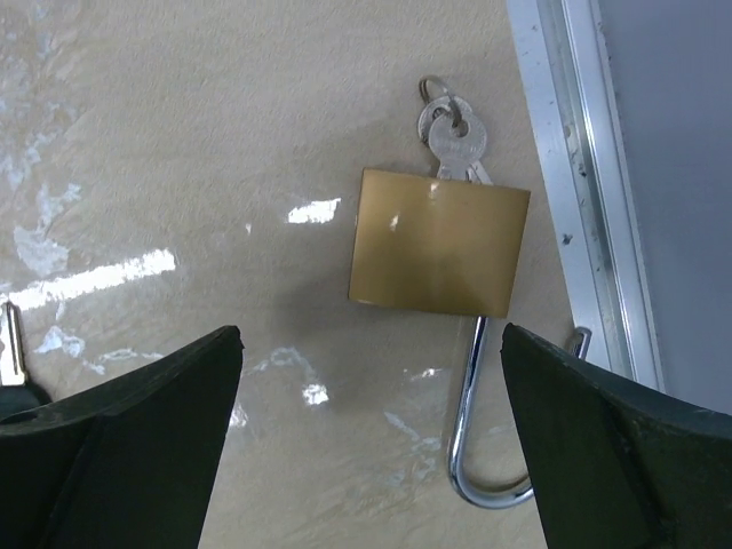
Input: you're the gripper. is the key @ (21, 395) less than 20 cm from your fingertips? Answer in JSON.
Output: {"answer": true}
